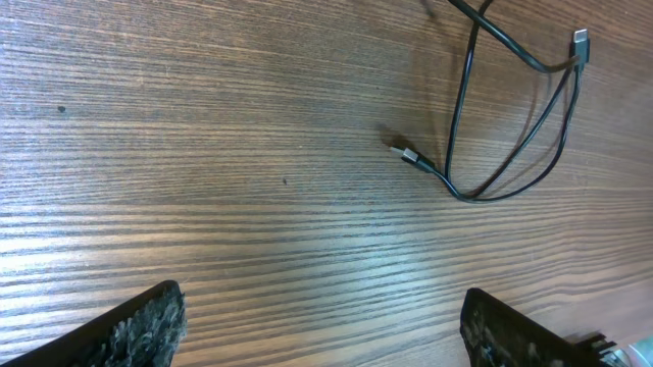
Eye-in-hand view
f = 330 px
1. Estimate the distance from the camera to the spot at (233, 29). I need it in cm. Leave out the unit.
14.2
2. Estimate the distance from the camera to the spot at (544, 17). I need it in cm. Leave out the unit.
21.2
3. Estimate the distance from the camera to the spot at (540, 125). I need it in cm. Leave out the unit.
24.6
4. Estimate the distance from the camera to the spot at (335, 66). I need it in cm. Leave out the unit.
16.7
